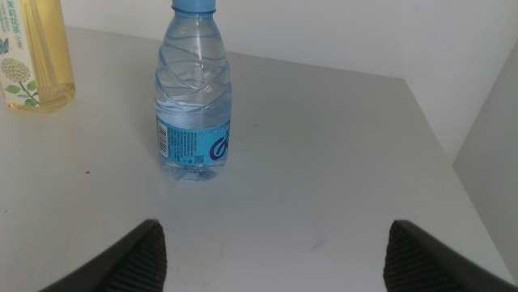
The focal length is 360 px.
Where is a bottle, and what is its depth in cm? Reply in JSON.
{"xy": [193, 94], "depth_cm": 29.5}
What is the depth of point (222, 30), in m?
0.609
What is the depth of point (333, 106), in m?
0.523
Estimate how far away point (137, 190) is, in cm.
32.7
